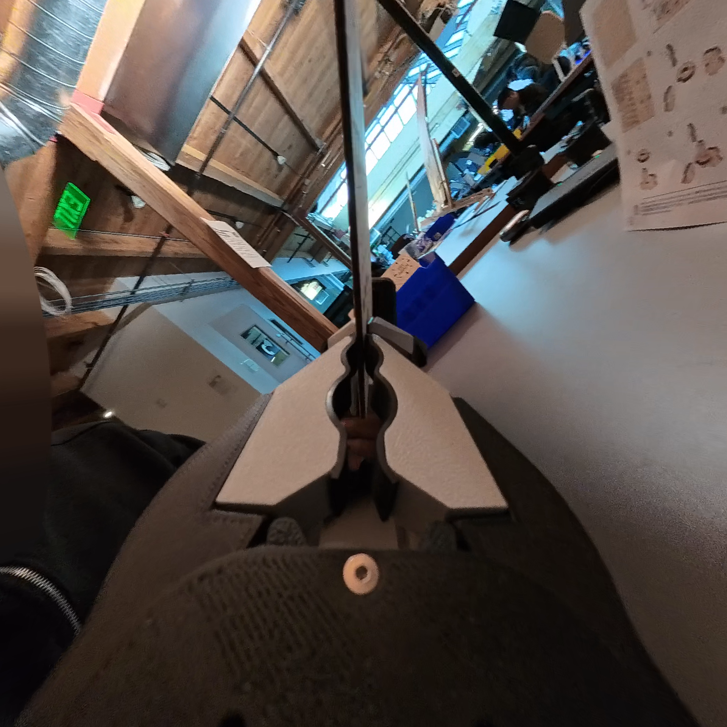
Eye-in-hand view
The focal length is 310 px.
Seen from the camera, of the spot at 148,489 and the spot at 289,136 the further one is the spot at 289,136.
Seen from the camera, the spot at 660,364 lies at a depth of 6.2 inches.
From where the picture was taken, the spot at 220,697 is about 1.5 inches away.
Depth-wise, of the spot at 595,280 and the spot at 510,437, the nearer is the spot at 510,437.
